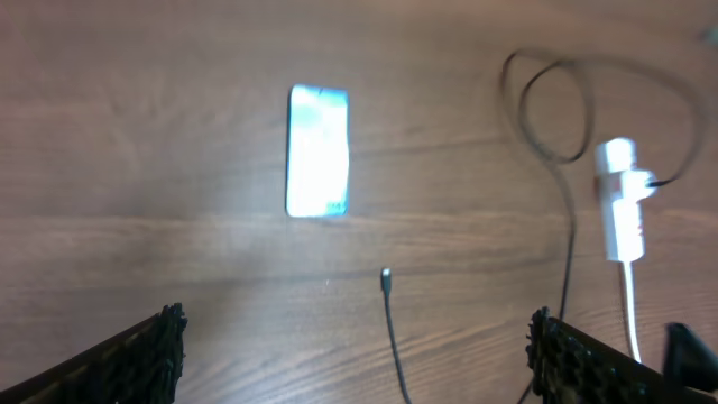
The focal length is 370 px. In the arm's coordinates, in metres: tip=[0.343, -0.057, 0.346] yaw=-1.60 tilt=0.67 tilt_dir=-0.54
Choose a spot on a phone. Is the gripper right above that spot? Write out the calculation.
Phone: at (318, 141)
Spot straight below the gripper: (248, 263)
Error right in the picture ~ 0.076 m
Error up in the picture ~ 0.149 m
Picture right, in the arm's axes = (cos(yaw), sin(yaw)) = (cos(-1.60), sin(-1.60)) = (-0.029, -1.000)
Picture up, in the arm's axes = (-sin(yaw), cos(yaw)) = (1.000, -0.029)
Move = error right * picture right + error up * picture up = 0.076 * (-0.029, -1.000) + 0.149 * (1.000, -0.029) = (0.147, -0.080) m
Target = tip + move = (0.343, -0.057) + (0.147, -0.080) = (0.490, -0.137) m
Distance to move = sqrt(0.147**2 + (-0.080)**2) = 0.167 m
Lined up (within 0.02 m)? 0.167 >= 0.02, so no
